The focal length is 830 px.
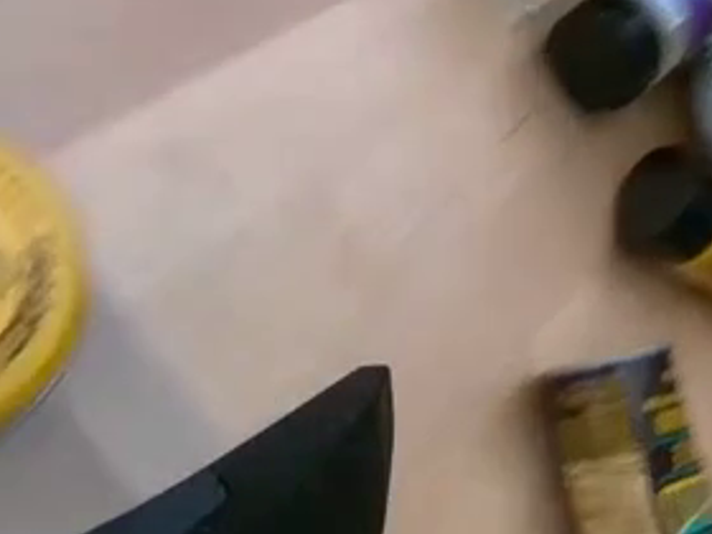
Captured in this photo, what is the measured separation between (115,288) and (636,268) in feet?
0.696

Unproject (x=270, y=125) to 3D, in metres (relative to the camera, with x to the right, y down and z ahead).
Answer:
(-0.027, -0.047, 0.280)

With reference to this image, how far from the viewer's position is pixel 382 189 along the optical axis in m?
0.294

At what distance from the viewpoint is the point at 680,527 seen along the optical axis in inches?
10.25

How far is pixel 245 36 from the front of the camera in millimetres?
283

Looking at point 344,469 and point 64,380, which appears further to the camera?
point 64,380

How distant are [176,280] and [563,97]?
0.606 ft

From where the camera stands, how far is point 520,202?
32.2cm

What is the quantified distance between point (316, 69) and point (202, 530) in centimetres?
24.3

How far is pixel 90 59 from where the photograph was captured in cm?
25.8

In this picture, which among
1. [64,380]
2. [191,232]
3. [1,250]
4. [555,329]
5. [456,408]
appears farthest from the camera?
[555,329]

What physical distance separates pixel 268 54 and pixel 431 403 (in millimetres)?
130

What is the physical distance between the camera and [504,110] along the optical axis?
32.9cm

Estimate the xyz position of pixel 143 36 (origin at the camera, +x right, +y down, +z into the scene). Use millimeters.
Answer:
(-64, -71, 267)

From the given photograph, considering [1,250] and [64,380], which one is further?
[64,380]

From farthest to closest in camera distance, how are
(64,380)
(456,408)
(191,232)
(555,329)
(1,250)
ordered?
(555,329)
(456,408)
(191,232)
(64,380)
(1,250)

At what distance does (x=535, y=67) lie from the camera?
1.123ft

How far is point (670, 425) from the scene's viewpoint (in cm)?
26.7

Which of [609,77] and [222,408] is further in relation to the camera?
[609,77]

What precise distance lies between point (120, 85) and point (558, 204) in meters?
0.170

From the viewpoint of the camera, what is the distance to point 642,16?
317 mm

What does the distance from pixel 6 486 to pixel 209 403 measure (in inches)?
2.17

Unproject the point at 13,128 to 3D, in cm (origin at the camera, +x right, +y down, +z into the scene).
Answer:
(-9.3, -3.8, 24.4)
